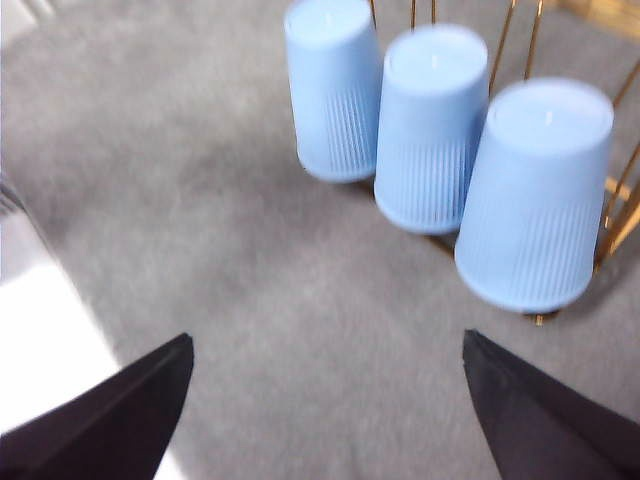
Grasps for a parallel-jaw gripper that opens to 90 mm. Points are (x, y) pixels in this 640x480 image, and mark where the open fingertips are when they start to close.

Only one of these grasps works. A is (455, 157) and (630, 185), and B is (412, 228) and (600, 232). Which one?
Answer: A

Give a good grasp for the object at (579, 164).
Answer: [[456, 192], [627, 180]]

